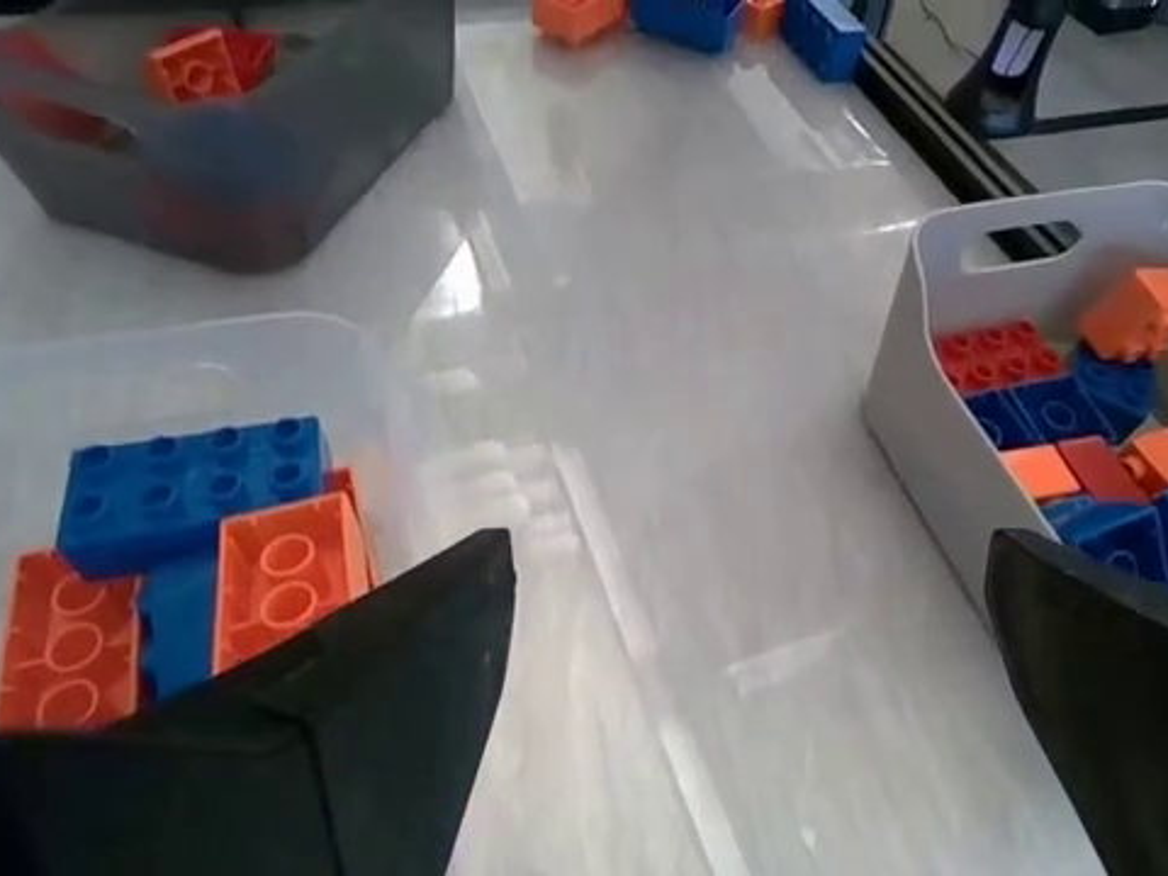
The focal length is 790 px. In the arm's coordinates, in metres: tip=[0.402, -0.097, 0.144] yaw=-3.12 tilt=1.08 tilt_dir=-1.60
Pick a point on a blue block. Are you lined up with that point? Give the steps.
Blue block: at (152, 490)
Going straight down, the gripper lands at: (655, 847)
Error right in the image ≈ -0.143 m
Error up in the image ≈ 0.071 m
Image right, in the arm's axes = (cos(yaw), sin(yaw)) = (cos(-3.12), sin(-3.12)) = (-1.000, -0.022)
Image up, in the arm's axes = (-sin(yaw), cos(yaw)) = (0.022, -1.000)
Move = error right × image right + error up × image up = -0.143 × (-1.000, -0.022) + 0.071 × (0.022, -1.000) = (0.145, -0.068) m
Goal = tip + move = (0.402, -0.097) + (0.145, -0.068) = (0.547, -0.165) m
Distance to move = √(0.145² + (-0.068)²) = 0.160 m
Lined up (within 0.02 m)? 0.160 ≥ 0.02, so no
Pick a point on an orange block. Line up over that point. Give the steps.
Orange block: at (71, 631)
Going straight down, the gripper lands at: (655, 847)
Error right in the image ≈ -0.158 m
Error up in the image ≈ 0.038 m
Image right, in the arm's axes = (cos(yaw), sin(yaw)) = (cos(-3.12), sin(-3.12)) = (-1.000, -0.022)
Image up, in the arm's axes = (-sin(yaw), cos(yaw)) = (0.022, -1.000)
Move = error right × image right + error up × image up = -0.158 × (-1.000, -0.022) + 0.038 × (0.022, -1.000) = (0.159, -0.035) m
Goal = tip + move = (0.402, -0.097) + (0.159, -0.035) = (0.561, -0.132) m
Distance to move = √(0.159² + (-0.035)²) = 0.163 m
Lined up before moving (within 0.02 m)? 0.163 ≥ 0.02, so no
